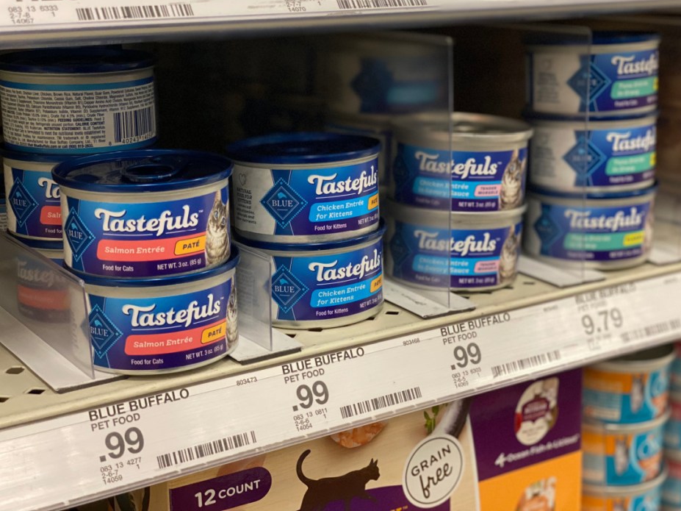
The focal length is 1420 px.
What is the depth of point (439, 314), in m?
0.600
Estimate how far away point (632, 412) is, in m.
0.695
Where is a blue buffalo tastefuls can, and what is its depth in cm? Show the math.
Pixel: (145, 212)
Opposite edges: (63, 215), (228, 210)
Span in pixels = √((228 - 63)² + (215 - 210)²) = 165 px
Physical span ≈ 6.1 cm
Distance from the camera = focal length · physical span / span in pixels = 1420 · 6.1 / 165 = 52.5 cm
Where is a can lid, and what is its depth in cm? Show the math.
Pixel: (142, 170)
Opposite edges: (52, 173), (231, 168)
Span in pixels = √((231 - 52)² + (173 - 168)²) = 179 px
Physical span ≈ 6.9 cm
Distance from the camera = focal length · physical span / span in pixels = 1420 · 6.9 / 179 = 54.7 cm
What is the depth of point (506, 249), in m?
0.644
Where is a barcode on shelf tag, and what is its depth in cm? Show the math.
Pixel: (206, 449)
Opposite edges: (156, 462), (255, 436)
Span in pixels = √((255 - 156)² + (462 - 436)²) = 102 px
Physical span ≈ 3.8 cm
Distance from the camera = focal length · physical span / span in pixels = 1420 · 3.8 / 102 = 52.9 cm
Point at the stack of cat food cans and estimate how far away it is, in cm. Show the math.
Pixel: (592, 148)
Opposite edges: (588, 266), (596, 31)
Span in pixels = √((596 - 588)² + (266 - 31)²) = 235 px
Physical span ≈ 11.1 cm
Distance from the camera = focal length · physical span / span in pixels = 1420 · 11.1 / 235 = 67.1 cm
